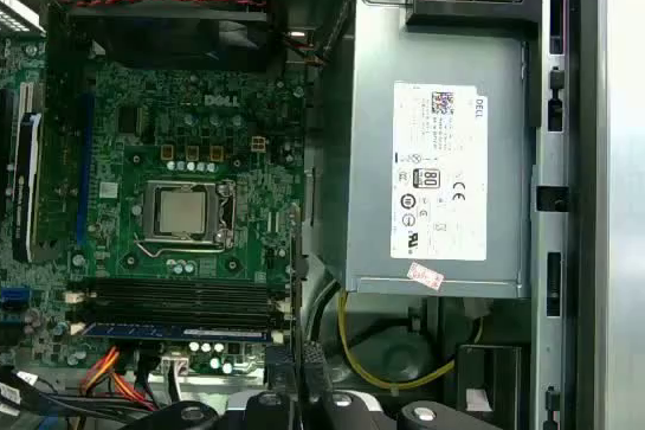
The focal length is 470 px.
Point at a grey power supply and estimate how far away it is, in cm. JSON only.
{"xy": [438, 166], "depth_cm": 20.8}
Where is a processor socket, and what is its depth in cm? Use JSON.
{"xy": [180, 211], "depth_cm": 34.1}
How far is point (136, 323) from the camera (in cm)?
33.7
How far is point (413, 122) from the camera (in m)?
0.209
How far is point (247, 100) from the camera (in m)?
0.351
